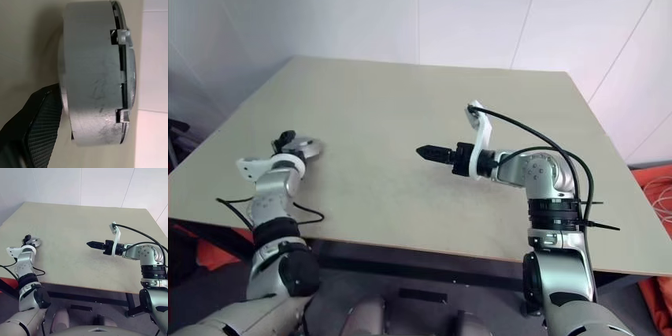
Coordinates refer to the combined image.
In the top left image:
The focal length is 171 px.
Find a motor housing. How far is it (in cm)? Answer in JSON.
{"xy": [91, 77], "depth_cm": 7.8}
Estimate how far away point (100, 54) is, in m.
0.079
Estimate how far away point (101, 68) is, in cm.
7.8
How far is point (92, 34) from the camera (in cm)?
8.3
